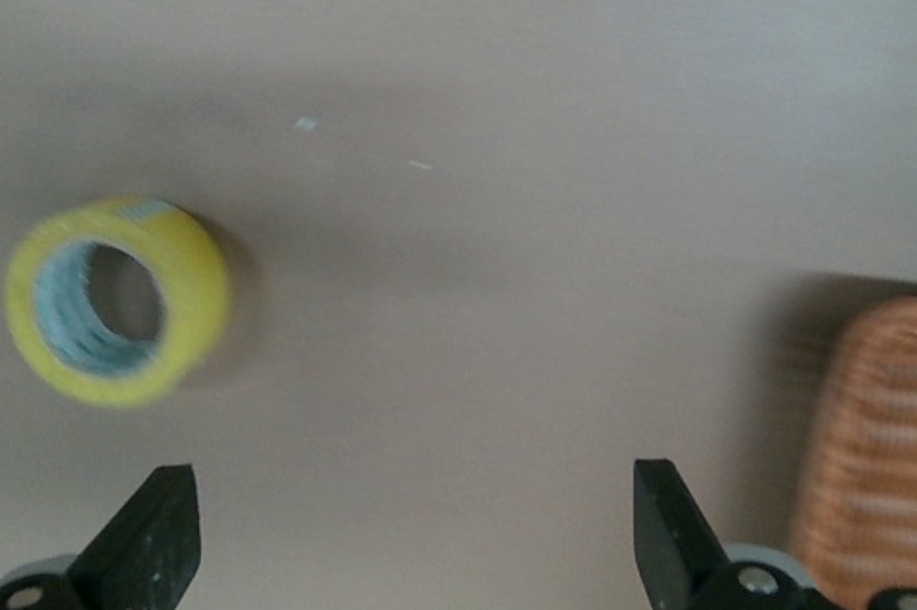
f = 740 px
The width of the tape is 11 cm.
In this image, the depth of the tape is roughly 40 cm.
